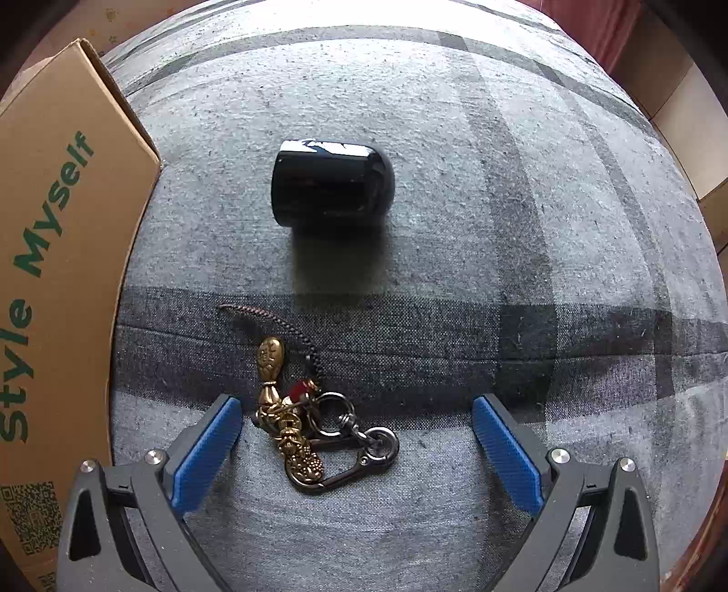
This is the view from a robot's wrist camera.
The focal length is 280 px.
Q1. please estimate depth for the keychain at (314,432)
Report lengths in mm. Number only.
A1. 92

Q2. please estimate depth for point (391,477)
Report lengths in mm. Number only.
A2. 89

Q3. please estimate depth for point (216,419)
Report lengths in mm. Number only.
A3. 83

Q4. please estimate depth for point (180,424)
Report lengths in mm. Number only.
A4. 92

Q5. please estimate depth for point (423,124)
Report lengths in mm. Number only.
A5. 123

